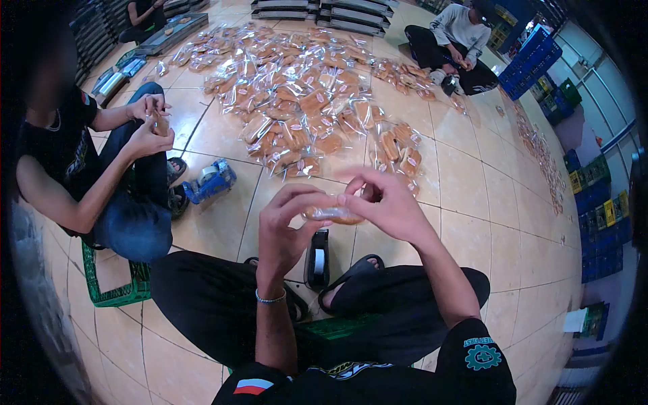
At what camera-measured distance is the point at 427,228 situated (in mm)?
255

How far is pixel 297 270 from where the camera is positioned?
0.679 m

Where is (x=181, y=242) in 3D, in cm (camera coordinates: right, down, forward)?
(-56.8, 16.4, 62.9)

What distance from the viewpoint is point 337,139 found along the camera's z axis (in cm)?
84.9

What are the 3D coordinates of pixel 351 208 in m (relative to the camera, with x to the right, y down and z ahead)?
(0.027, 0.012, 0.265)

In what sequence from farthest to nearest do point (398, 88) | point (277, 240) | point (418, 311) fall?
point (398, 88)
point (418, 311)
point (277, 240)

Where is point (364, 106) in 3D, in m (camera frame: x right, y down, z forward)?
(0.159, -0.437, 0.898)

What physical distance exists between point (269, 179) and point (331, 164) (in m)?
0.250

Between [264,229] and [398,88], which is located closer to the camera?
[264,229]

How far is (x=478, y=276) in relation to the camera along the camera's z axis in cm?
39.9

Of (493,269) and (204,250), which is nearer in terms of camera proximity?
(204,250)

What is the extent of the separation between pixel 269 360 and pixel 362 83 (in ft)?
3.758

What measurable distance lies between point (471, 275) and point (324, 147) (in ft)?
2.279

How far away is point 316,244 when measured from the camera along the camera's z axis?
638 millimetres

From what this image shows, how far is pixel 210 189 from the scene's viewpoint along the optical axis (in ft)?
2.164

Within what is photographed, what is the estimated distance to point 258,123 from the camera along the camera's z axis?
77.5 cm

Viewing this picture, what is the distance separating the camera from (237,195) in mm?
716

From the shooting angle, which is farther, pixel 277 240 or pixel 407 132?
pixel 407 132

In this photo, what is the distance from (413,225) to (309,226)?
0.143m

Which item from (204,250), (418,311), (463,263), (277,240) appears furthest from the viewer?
(463,263)

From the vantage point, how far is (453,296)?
0.877 ft

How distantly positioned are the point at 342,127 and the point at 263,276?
0.764 meters

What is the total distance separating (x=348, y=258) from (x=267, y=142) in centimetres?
54.1
